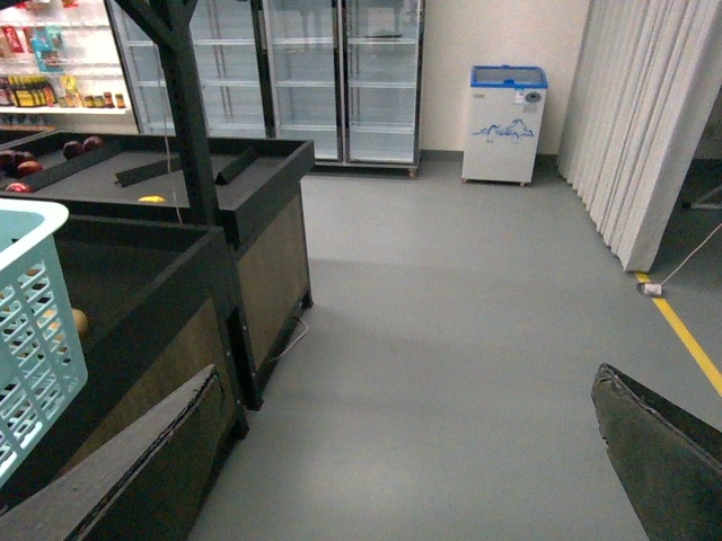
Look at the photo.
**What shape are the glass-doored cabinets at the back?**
They are tall, upright rectangles.

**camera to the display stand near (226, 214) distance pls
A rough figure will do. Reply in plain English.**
It's 0.97 m away.

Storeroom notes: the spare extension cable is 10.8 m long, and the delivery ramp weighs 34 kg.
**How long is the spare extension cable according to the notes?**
The spare extension cable is 10.8 m long.

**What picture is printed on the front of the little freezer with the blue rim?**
It has a blue picture that looks like mountains.

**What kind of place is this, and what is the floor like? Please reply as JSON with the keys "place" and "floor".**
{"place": "a grocery store or a mock-up of one", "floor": "smooth and grey"}

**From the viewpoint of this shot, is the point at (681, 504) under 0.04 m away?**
No

